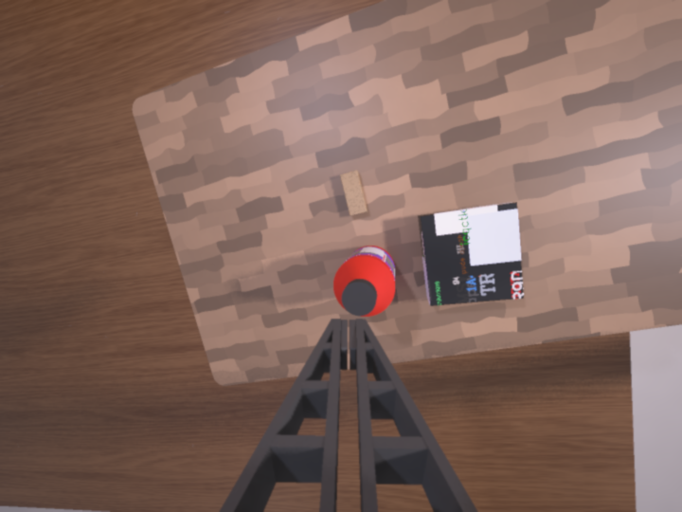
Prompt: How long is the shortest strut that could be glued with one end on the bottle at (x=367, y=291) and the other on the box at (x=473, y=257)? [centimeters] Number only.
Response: 3.5

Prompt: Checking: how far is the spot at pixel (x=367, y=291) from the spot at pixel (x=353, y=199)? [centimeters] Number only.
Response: 14.6

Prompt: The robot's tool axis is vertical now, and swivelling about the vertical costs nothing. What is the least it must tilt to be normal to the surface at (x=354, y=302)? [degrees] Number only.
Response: 0

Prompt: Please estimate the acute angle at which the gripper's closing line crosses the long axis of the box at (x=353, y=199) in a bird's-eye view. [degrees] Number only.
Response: 76

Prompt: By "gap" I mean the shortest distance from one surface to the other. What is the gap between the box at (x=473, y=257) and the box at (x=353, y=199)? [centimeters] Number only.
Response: 6.1

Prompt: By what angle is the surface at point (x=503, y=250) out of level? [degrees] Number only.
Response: 0

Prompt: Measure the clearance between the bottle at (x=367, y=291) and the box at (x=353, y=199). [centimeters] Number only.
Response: 4.1

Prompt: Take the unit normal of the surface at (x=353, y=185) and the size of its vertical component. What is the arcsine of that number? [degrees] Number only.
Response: 89

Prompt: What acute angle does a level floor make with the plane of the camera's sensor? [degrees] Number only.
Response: 13

